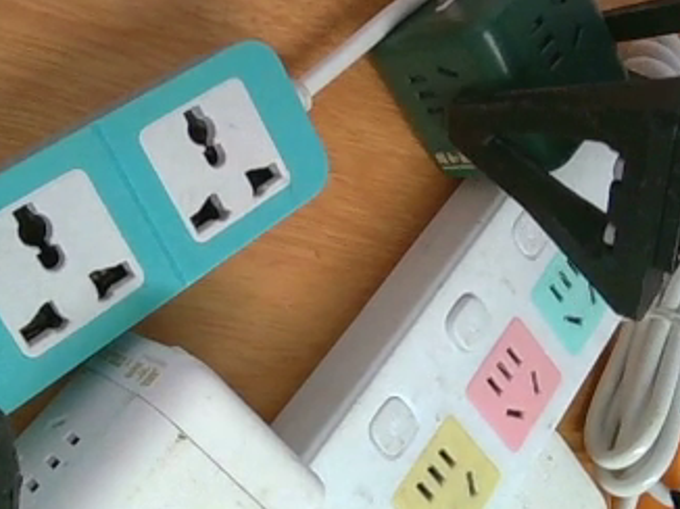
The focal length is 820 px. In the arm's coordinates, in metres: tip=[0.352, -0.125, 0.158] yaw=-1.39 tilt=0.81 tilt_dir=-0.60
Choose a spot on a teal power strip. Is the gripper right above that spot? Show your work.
Teal power strip: pixel (7, 284)
Going straight down, the gripper lands at: (47, 343)
Error right in the image ≈ -0.010 m
Error up in the image ≈ 0.014 m
Image right, in the arm's axes = (cos(yaw), sin(yaw)) = (cos(-1.39), sin(-1.39)) = (0.180, -0.984)
Image up, in the arm's axes = (-sin(yaw), cos(yaw)) = (0.984, 0.180)
Move = error right · image right + error up · image up = -0.010 · (0.180, -0.984) + 0.014 · (0.984, 0.180) = (0.012, 0.012) m
Target = tip + move = (0.352, -0.125) + (0.012, 0.012) = (0.364, -0.113) m
Distance to move = √(0.012² + 0.012²) = 0.017 m
Lined up (within 0.02 m)? 0.017 < 0.02, so yes
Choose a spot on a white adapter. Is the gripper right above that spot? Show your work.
White adapter: pixel (165, 503)
Going straight down, the gripper lands at: (47, 343)
Error right in the image ≈ 0.018 m
Error up in the image ≈ -0.033 m
Image right, in the arm's axes = (cos(yaw), sin(yaw)) = (cos(-1.39), sin(-1.39)) = (0.180, -0.984)
Image up, in the arm's axes = (-sin(yaw), cos(yaw)) = (0.984, 0.180)
Move = error right · image right + error up · image up = 0.018 · (0.180, -0.984) + (-0.033) · (0.984, 0.180) = (-0.029, -0.024) m
Target = tip + move = (0.352, -0.125) + (-0.029, -0.024) = (0.323, -0.149) m
Distance to move = √((-0.029)² + (-0.024)²) = 0.038 m
Lined up (within 0.02 m)? 0.038 ≥ 0.02, so no
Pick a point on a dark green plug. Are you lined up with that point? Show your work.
Dark green plug: pixel (526, 26)
Going straight down, the gripper lands at: (47, 343)
Error right in the image ≈ 0.128 m
Error up in the image ≈ 0.089 m
Image right, in the arm's axes = (cos(yaw), sin(yaw)) = (cos(-1.39), sin(-1.39)) = (0.180, -0.984)
Image up, in the arm's axes = (-sin(yaw), cos(yaw)) = (0.984, 0.180)
Move = error right · image right + error up · image up = 0.128 · (0.180, -0.984) + 0.089 · (0.984, 0.180) = (0.111, -0.110) m
Target = tip + move = (0.352, -0.125) + (0.111, -0.110) = (0.463, -0.235) m
Distance to move = √(0.111² + (-0.110)²) = 0.156 m
Lined up (within 0.02 m)? 0.156 ≥ 0.02, so no
